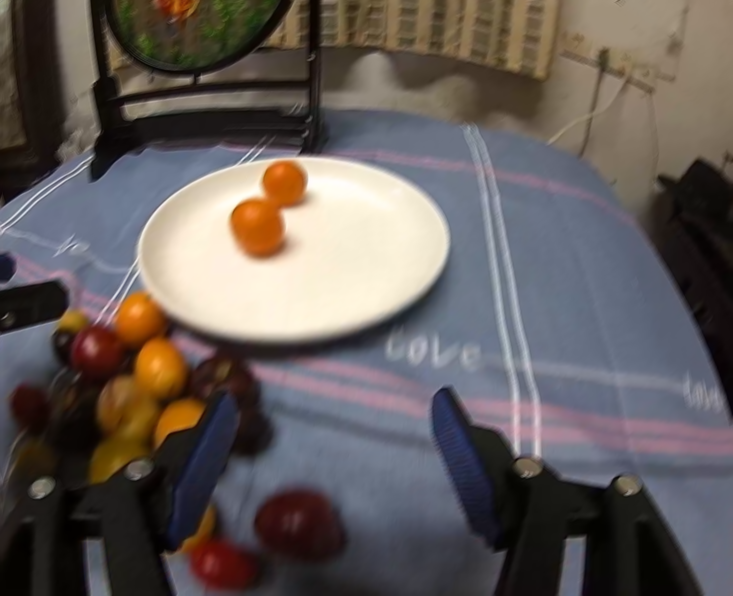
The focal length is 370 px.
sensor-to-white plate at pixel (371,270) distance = 28.9 cm
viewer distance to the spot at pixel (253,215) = 26.9 cm
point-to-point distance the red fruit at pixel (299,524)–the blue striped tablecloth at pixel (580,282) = 29.1 cm
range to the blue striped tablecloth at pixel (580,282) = 28.9 cm
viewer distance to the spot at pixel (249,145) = 48.3 cm
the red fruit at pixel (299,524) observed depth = 12.9 cm
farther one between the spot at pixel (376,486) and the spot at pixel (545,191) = The spot at pixel (545,191)
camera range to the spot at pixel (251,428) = 17.0 cm
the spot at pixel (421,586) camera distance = 13.3 cm
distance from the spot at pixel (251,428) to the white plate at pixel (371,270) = 16.0 cm
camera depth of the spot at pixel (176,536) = 5.6 cm
